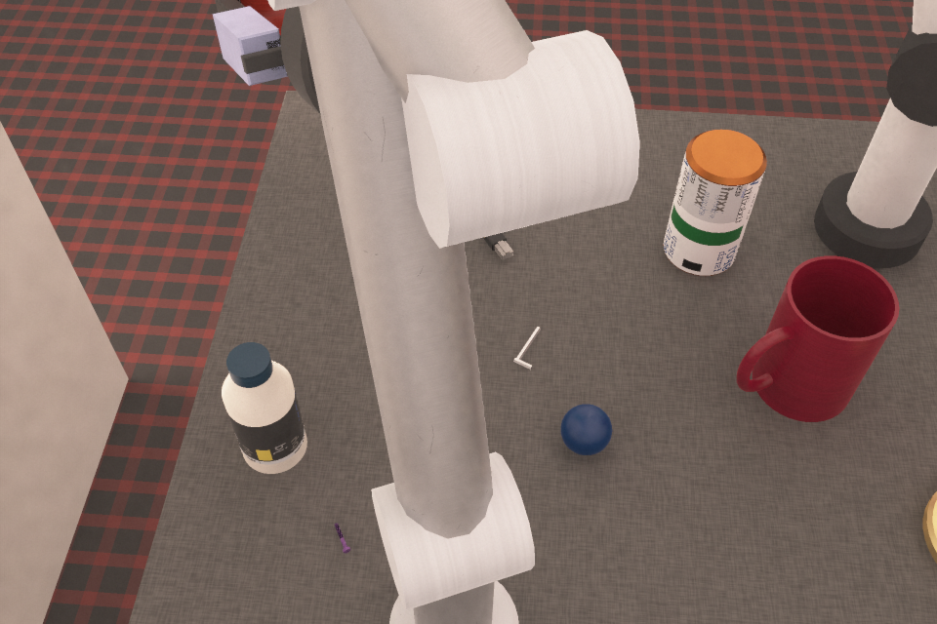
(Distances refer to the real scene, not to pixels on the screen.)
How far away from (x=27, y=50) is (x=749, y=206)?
5.774 ft

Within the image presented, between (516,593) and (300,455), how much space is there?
0.198 m

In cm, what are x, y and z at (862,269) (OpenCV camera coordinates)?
(29.9, -3.2, 73.4)

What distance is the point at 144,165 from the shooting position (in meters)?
1.828

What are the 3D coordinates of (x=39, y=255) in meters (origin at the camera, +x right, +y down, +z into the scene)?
(-0.542, -0.071, 1.220)

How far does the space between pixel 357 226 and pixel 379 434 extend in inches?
15.69

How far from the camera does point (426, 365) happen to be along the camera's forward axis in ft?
1.403

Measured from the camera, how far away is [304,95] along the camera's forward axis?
1.526ft

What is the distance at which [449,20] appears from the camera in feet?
1.068

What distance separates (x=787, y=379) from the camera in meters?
0.749

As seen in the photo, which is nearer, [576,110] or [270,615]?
[576,110]

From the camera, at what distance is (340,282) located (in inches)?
34.03

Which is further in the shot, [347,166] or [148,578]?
[148,578]

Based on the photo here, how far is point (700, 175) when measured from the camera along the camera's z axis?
0.781 m

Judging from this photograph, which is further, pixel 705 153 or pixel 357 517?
pixel 705 153

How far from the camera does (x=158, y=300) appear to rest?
5.342 feet

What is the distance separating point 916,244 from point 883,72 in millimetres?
1312
